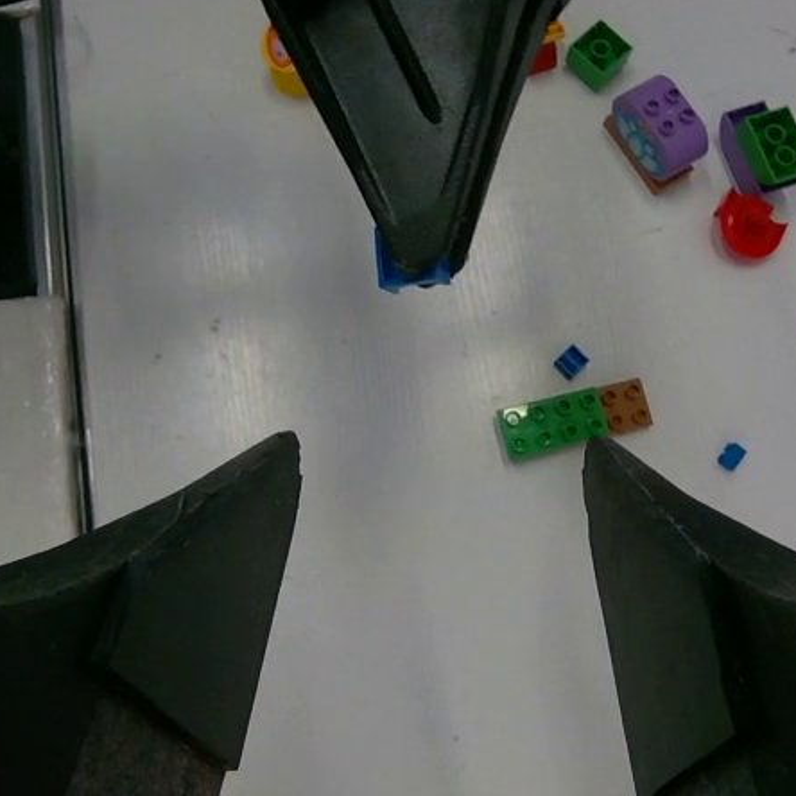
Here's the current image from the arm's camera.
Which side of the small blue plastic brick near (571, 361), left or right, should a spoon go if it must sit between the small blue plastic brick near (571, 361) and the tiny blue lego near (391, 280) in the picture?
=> Left
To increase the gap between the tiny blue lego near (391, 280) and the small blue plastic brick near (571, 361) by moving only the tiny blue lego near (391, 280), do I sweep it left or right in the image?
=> Left
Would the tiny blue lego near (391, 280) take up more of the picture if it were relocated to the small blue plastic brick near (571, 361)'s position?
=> No
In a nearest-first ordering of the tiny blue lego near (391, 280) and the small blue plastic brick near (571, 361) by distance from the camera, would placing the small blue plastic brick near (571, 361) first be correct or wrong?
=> Wrong
